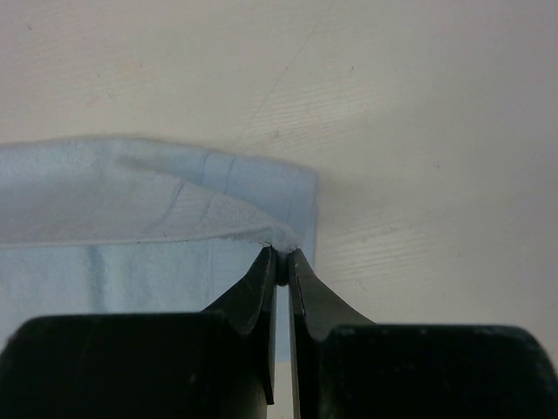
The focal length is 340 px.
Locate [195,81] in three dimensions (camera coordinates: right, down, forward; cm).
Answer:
(-6.9, -10.2, 26.1)

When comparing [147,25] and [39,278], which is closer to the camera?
[147,25]

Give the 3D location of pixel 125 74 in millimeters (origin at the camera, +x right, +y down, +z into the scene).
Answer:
(-124, -109, 263)

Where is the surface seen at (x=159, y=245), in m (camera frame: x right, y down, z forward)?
(-0.107, 0.026, 0.288)

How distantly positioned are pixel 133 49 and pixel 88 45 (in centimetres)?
3.6

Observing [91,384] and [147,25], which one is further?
[147,25]

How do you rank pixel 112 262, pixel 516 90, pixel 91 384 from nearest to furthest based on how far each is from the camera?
1. pixel 91 384
2. pixel 516 90
3. pixel 112 262

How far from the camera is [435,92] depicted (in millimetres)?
252

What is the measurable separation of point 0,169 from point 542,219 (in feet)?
1.417

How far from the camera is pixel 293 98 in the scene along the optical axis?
258mm

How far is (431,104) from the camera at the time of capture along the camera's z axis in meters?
0.253

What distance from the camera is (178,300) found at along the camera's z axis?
11.60 inches

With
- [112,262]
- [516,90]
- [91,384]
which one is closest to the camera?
[91,384]

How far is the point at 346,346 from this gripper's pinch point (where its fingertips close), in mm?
117

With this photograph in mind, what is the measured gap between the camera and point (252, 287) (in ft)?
0.319

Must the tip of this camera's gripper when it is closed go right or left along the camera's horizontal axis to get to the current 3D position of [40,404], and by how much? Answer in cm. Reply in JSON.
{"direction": "left", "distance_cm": 2.0}

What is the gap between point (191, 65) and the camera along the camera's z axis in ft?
0.851

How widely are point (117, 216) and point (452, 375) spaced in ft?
0.983

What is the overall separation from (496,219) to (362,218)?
0.336 ft

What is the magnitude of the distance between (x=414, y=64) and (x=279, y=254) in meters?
0.194

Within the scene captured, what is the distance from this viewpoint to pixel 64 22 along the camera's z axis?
0.261 m

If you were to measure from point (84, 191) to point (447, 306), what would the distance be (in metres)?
0.313

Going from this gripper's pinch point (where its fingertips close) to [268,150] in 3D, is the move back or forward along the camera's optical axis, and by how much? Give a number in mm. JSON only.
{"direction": "forward", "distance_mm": 115}

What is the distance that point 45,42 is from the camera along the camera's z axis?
0.264m

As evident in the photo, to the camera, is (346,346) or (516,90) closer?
(346,346)

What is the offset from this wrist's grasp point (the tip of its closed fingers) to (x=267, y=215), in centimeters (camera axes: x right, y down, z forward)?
(-1.3, -1.8, 12.1)

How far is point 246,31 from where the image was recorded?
25.4 centimetres
